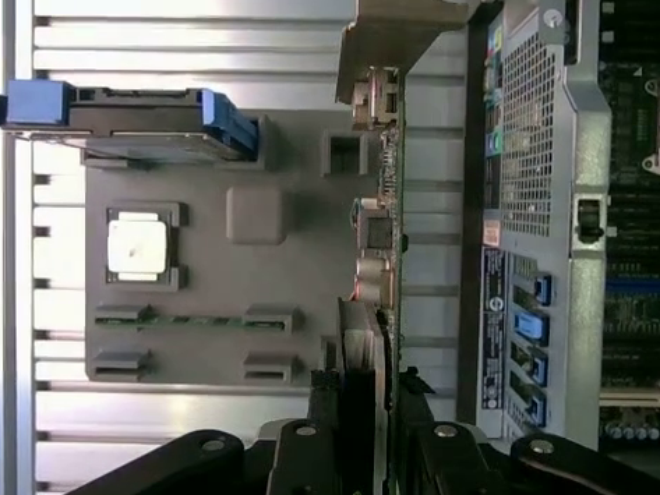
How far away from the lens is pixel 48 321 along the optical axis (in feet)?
1.419

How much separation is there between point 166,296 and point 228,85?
0.546ft

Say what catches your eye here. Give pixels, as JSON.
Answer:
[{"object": "gpu", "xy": [378, 229]}]

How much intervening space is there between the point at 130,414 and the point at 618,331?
37.6 centimetres

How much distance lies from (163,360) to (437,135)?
0.268m

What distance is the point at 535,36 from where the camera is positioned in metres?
0.295

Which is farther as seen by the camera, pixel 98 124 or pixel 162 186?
pixel 162 186

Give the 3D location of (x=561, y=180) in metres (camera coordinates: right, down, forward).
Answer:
(0.111, -0.032, 0.258)

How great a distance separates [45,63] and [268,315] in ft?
0.851

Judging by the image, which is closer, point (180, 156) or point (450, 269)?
point (180, 156)

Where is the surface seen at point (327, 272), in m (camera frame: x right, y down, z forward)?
(-0.002, 0.019, 0.420)

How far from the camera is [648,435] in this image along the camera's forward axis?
40.0 cm

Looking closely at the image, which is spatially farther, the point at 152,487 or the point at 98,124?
the point at 98,124

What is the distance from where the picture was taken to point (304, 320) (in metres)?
0.423

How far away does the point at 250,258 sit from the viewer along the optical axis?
16.49 inches

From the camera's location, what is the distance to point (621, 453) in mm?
396

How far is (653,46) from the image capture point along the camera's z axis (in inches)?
15.02

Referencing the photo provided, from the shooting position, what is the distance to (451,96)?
409 mm
